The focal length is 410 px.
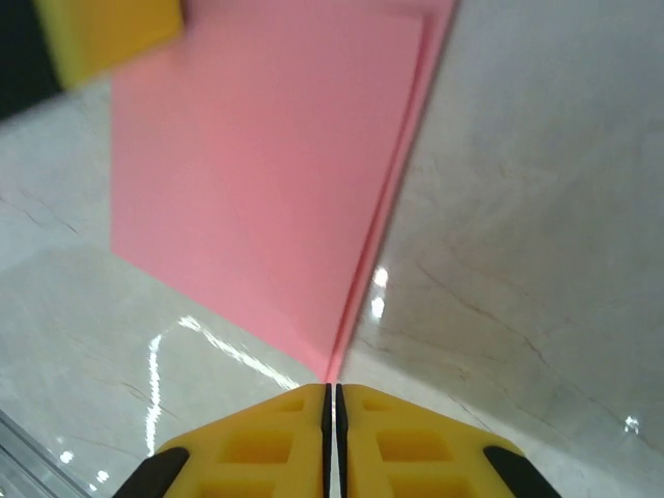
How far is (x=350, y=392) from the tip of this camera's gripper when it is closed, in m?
0.013

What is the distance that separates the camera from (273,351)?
12.3 cm

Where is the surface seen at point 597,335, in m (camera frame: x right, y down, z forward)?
(0.053, 0.017, 0.079)

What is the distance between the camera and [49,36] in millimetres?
70

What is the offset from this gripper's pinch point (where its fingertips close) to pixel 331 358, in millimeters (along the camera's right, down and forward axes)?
(0, -5, 20)

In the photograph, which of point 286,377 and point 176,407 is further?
point 176,407

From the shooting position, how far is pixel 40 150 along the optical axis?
150mm

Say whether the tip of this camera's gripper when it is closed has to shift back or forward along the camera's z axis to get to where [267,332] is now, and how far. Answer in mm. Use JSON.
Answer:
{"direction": "forward", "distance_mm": 29}

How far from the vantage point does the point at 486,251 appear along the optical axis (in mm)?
85

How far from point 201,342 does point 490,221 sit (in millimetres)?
101

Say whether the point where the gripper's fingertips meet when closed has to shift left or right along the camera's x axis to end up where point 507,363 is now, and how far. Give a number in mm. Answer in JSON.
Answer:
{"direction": "right", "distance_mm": 38}

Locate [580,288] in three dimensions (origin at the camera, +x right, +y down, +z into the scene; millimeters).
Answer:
(49, 7, 78)

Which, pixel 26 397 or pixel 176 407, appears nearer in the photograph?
pixel 176 407

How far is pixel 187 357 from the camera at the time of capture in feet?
0.473

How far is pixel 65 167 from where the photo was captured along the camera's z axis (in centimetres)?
14.5

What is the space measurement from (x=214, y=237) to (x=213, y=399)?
2.46 inches

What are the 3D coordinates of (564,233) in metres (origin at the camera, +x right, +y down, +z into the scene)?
(0.045, -0.003, 0.077)

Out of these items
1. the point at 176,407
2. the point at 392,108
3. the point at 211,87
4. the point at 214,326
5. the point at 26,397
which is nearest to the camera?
the point at 392,108

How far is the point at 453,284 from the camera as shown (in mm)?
90

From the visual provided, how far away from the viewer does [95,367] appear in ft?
0.584

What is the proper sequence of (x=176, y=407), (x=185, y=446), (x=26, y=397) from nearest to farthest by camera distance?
(x=185, y=446)
(x=176, y=407)
(x=26, y=397)

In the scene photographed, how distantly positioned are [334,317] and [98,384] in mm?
135

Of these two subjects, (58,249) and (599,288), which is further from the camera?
(58,249)

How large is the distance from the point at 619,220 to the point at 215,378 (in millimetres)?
124

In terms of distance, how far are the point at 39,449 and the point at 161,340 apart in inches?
6.54

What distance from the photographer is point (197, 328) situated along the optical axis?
0.137 meters

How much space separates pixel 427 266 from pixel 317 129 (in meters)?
0.040
